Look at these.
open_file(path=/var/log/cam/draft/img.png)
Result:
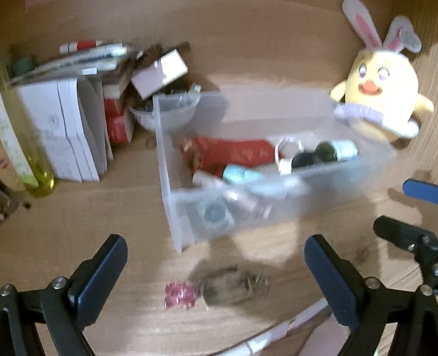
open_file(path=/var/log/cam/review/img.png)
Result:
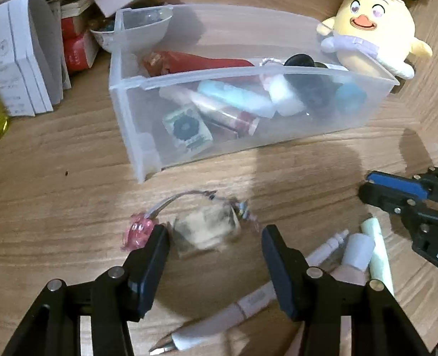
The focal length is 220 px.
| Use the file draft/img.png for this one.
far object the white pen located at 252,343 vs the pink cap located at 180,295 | pink cap |
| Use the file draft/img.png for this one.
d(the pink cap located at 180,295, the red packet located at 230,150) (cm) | 17.6 |
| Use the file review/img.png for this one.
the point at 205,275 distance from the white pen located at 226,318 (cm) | 3.0 |
